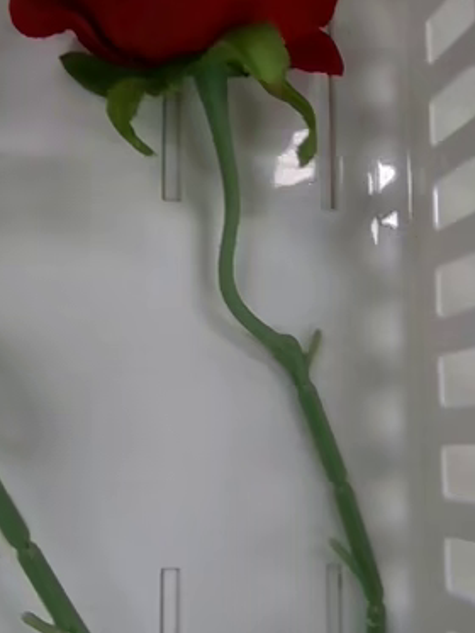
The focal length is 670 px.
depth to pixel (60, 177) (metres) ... 0.19
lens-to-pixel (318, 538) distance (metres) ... 0.18
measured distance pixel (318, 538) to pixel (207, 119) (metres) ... 0.12
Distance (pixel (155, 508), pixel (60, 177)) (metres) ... 0.10
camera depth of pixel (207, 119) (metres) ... 0.19
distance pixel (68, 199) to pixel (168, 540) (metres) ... 0.10
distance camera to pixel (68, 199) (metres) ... 0.19
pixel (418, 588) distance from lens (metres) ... 0.18
